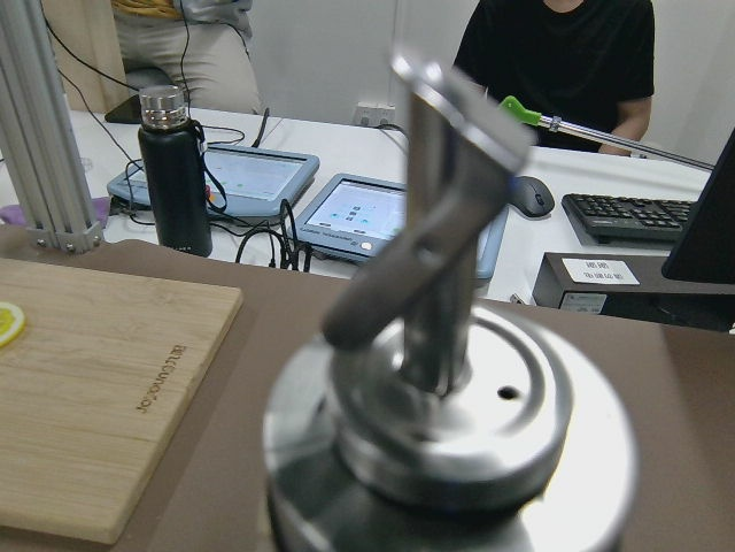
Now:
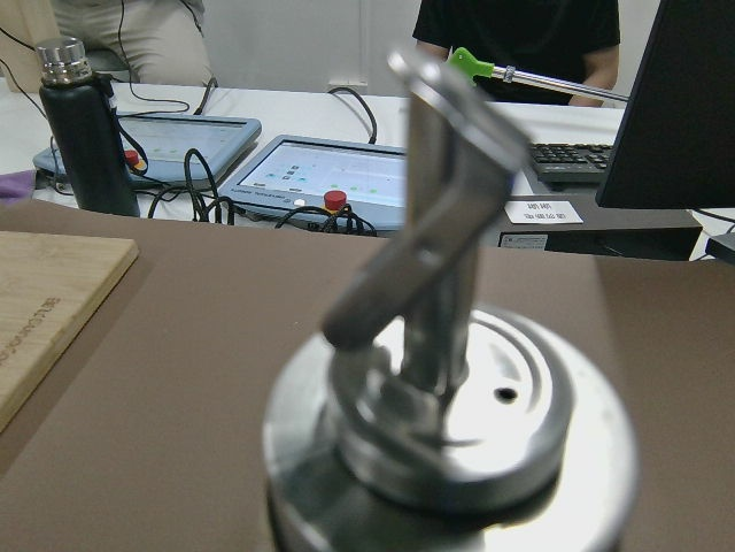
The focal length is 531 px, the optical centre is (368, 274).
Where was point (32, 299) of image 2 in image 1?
[160, 346]
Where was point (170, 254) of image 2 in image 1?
[271, 303]
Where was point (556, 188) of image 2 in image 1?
[602, 241]
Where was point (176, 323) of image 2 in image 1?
hidden
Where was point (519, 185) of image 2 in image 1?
[568, 235]
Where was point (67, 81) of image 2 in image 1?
[165, 127]
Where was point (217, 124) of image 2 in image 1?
[279, 159]
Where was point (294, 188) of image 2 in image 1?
[358, 229]
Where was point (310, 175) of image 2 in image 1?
[372, 217]
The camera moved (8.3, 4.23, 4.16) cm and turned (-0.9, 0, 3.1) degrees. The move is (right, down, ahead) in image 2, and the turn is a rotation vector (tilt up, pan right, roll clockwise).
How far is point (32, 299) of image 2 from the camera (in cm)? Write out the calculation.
Same point in image 1: (160, 346)
Lens distortion: small
With the camera's turn undone = (160, 346) rotated by (0.9, 0, -3.1) degrees = (164, 349)
Disparity in x = 164 - 32 = 132 px
Pixels from centre = 164 - 368 = -204 px
Depth = (focal length · move right - pixels from centre · move ahead) / disparity = (531 · 8.3 - (-204) · 4.16) / 132 = (4407.3 - (-848.64)) / 132 = 5255.94 / 132 = 39.8 cm
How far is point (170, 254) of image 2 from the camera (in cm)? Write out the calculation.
Same point in image 1: (271, 303)
Lens distortion: small
With the camera's turn undone = (271, 303) rotated by (0.9, 0, -3.1) degrees = (273, 300)
Disparity in x = 273 - 170 = 103 px
Pixels from centre = 273 - 368 = -95 px
Depth = (focal length · move right - pixels from centre · move ahead) / disparity = (531 · 8.3 - (-95) · 4.16) / 103 = (4407.3 - (-395.2)) / 103 = 4802.5 / 103 = 46.6 cm
